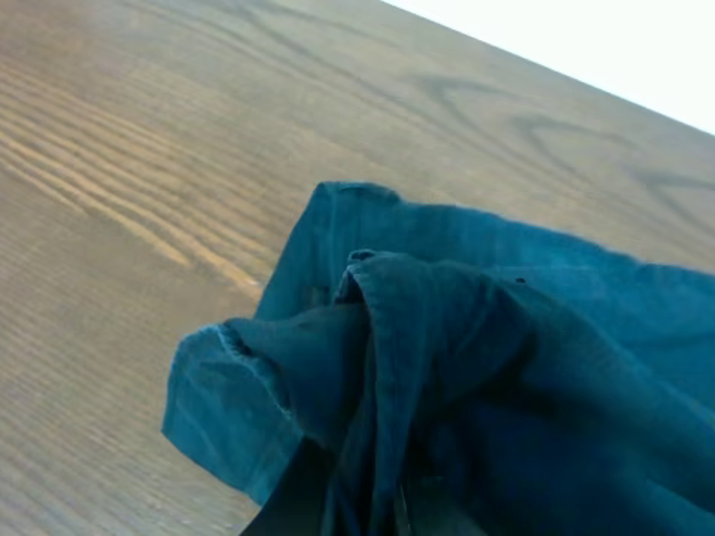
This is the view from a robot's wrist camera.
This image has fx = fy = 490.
From this vantage point, how far off is point (8,78)? A rough figure will do.
=> 14 in.
From this vantage point, how far off is point (681,69)? A rough figure will do.
=> 16 in.
From this vantage point, how far off is point (166,503)? A rough figure will do.
=> 9 in.
